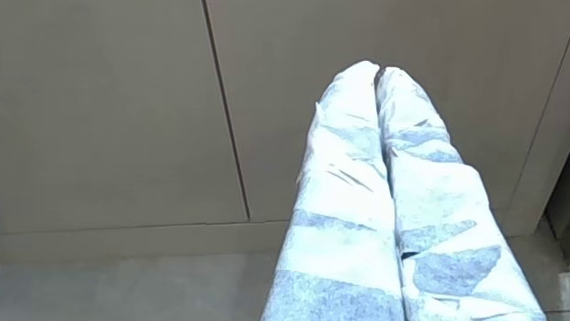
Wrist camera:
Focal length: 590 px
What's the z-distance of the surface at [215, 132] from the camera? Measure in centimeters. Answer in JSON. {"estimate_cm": 91.9}
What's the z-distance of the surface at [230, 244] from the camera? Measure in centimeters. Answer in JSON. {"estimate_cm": 118.8}
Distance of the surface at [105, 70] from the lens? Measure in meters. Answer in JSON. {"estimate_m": 0.807}
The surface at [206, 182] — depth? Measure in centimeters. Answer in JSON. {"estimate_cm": 102.5}
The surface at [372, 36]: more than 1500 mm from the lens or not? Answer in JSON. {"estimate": false}
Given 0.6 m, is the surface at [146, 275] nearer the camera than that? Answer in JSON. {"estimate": false}
